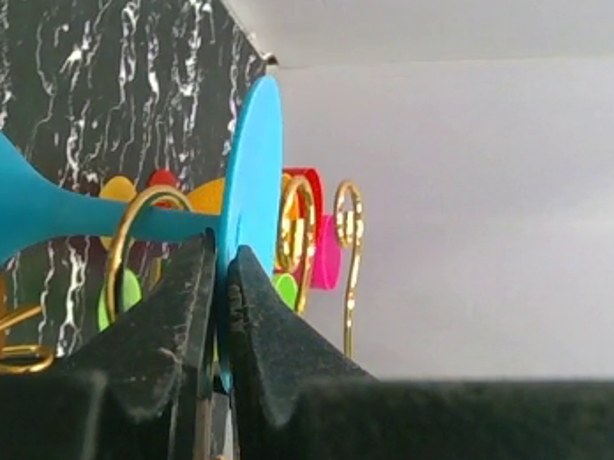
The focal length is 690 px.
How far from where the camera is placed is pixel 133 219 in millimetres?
158

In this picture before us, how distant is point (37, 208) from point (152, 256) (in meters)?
0.559

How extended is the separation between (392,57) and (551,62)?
21.9 centimetres

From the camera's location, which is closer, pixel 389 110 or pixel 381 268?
pixel 381 268

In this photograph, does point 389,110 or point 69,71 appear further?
point 389,110

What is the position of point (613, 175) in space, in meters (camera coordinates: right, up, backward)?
(0.387, 0.072, -0.921)

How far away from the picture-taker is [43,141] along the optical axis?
0.528 m

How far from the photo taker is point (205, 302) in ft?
0.354

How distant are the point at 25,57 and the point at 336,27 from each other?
1.813ft

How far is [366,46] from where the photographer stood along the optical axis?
39.87 inches

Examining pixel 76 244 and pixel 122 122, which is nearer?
pixel 76 244

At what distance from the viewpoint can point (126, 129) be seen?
0.651m

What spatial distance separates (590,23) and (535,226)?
0.880 ft

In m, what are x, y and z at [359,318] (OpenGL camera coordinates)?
(0.067, -0.116, -0.950)

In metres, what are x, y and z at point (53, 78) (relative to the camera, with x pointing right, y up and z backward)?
(-0.206, 0.123, -0.537)

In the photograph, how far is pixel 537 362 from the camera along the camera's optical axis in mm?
884

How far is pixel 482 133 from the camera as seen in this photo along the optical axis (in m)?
0.982

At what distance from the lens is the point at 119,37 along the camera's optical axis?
2.077 ft

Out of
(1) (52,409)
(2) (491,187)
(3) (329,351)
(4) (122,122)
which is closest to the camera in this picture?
(1) (52,409)

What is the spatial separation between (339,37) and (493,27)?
21.0 centimetres

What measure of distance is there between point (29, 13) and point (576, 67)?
75.1 centimetres

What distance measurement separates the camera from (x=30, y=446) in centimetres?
3.1

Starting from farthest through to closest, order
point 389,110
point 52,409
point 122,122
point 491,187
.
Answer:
point 389,110
point 491,187
point 122,122
point 52,409
